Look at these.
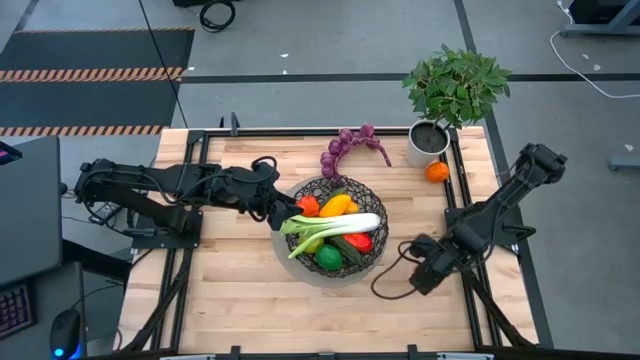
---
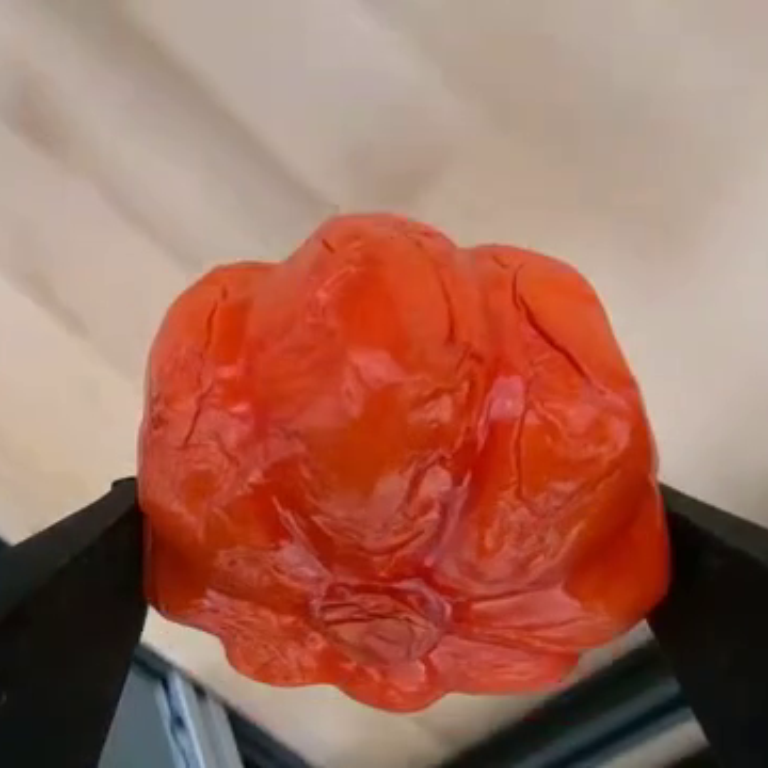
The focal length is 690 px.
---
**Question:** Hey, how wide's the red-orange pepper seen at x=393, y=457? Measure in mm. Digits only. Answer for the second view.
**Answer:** 64

